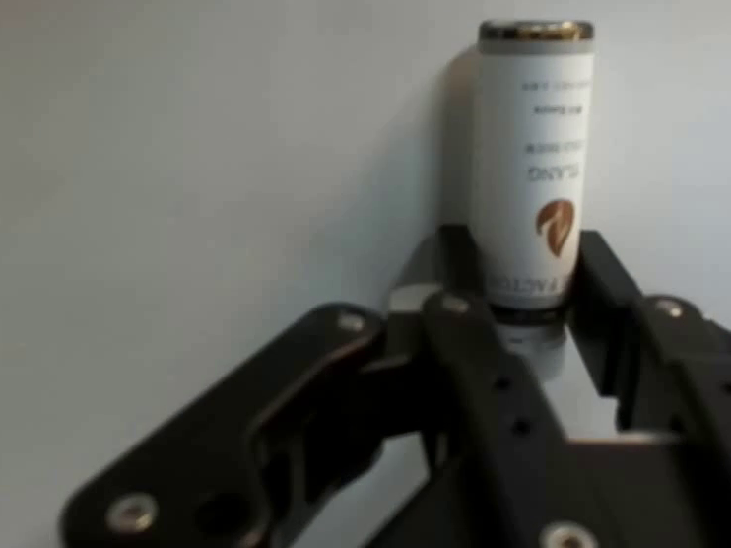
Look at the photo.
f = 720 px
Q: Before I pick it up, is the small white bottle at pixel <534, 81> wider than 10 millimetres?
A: yes
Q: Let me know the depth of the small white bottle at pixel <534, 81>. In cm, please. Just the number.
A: 14.1
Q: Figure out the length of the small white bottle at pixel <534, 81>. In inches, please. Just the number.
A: 2.3
